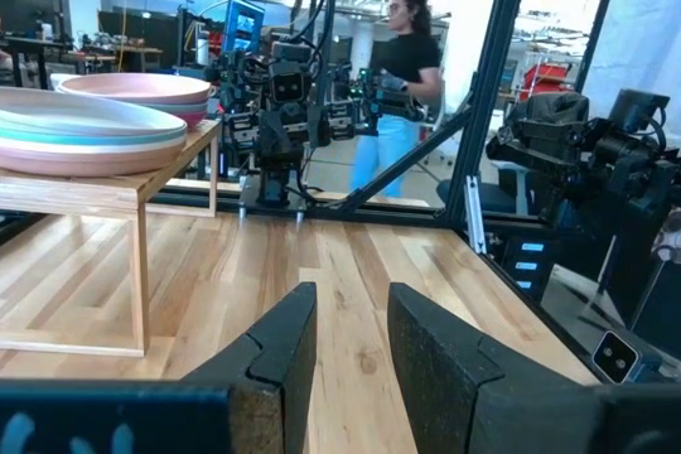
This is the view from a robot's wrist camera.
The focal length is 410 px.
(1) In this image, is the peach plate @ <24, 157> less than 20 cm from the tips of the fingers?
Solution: no
